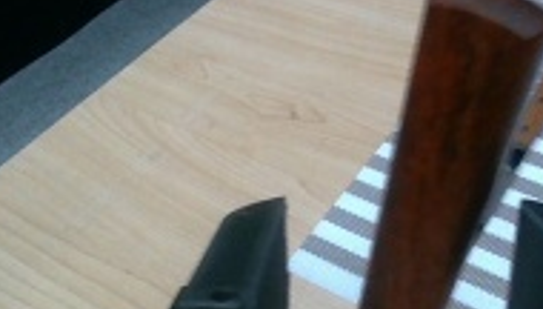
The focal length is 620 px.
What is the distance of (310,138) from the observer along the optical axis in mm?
387

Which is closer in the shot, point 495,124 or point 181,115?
point 495,124

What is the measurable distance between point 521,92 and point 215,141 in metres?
0.328

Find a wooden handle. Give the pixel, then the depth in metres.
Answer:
[441, 181], 0.086 metres

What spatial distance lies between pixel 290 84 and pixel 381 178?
110 millimetres

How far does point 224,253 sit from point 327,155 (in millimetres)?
295

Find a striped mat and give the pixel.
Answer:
(478,267)

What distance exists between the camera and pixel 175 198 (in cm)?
36.8

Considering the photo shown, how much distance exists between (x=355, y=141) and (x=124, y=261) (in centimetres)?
15.1

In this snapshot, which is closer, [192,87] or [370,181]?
[370,181]

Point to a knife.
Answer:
[532, 107]

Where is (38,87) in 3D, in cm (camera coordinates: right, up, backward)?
(-55.4, 15.6, -158.9)

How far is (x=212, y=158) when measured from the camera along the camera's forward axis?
0.389 metres

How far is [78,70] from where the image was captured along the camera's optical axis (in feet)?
5.302

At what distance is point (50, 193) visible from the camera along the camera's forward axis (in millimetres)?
390

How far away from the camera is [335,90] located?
41.7 centimetres

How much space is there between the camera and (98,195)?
1.253 ft

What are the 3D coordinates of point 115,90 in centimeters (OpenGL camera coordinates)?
(-10.7, 4.4, -45.5)

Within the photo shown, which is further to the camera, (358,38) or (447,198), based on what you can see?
(358,38)

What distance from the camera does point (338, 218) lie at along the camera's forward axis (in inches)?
13.23
